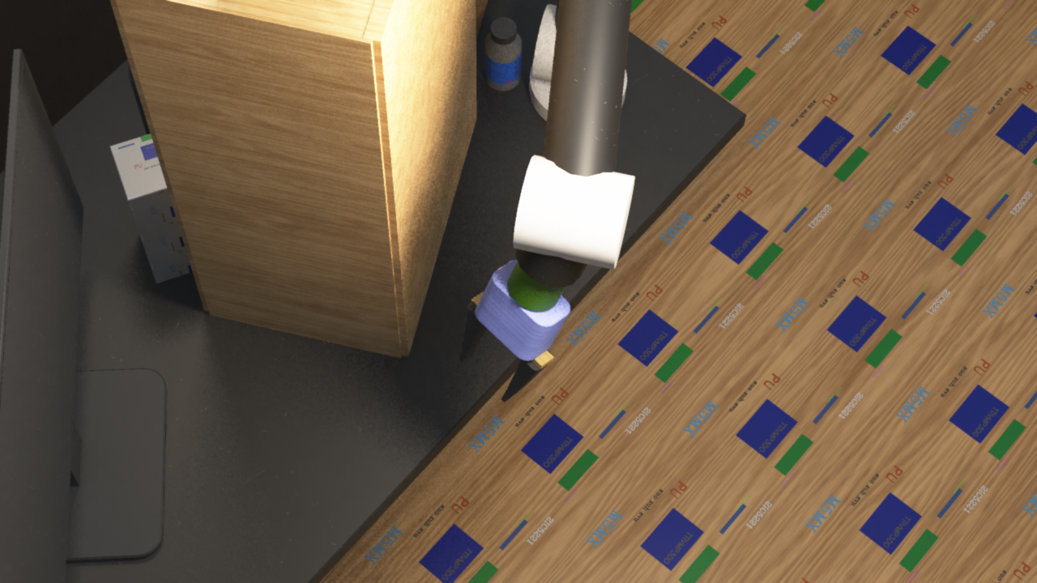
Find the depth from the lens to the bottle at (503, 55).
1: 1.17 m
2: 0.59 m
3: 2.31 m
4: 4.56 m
3
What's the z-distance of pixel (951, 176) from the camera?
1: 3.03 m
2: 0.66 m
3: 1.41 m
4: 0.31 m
1
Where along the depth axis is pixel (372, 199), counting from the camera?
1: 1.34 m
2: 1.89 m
2
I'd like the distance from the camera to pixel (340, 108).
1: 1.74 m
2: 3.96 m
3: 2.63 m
1
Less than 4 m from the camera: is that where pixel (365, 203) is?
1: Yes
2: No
1
